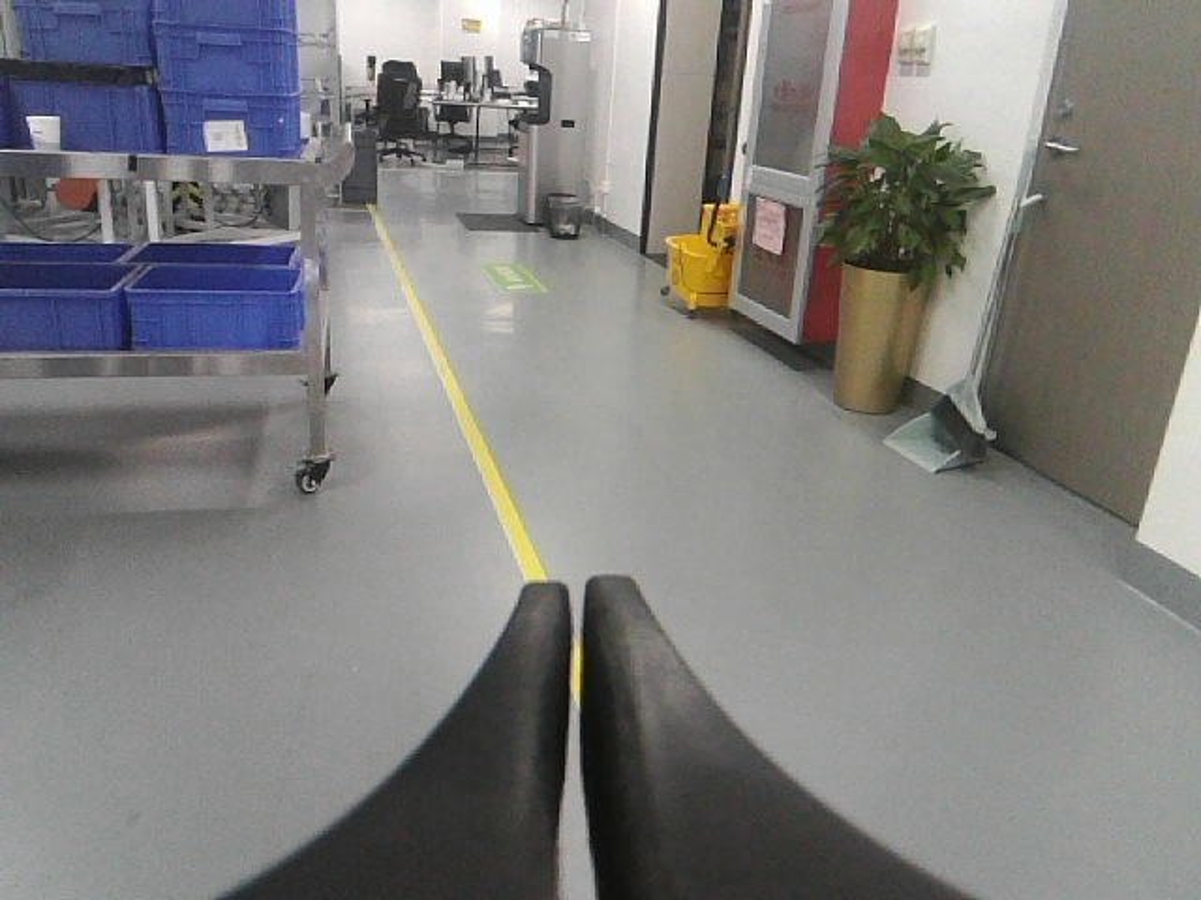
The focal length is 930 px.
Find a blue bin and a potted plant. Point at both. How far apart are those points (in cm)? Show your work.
Blue bin: at (184, 308), depth ≈ 232.0 cm
Potted plant: at (903, 188), depth ≈ 309.6 cm
Offset in the image plane ≈ 210.8 cm
Depth offset = 309.6 - 232.0 = 77.6 cm
Straight-line distance = sqrt(offset in the image plane^2 + depth offset^2) = sqrt(210.8^2 + 77.6^2) = 224.6 cm
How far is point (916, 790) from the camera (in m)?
1.567
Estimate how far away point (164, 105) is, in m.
2.213
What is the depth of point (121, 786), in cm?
145.9
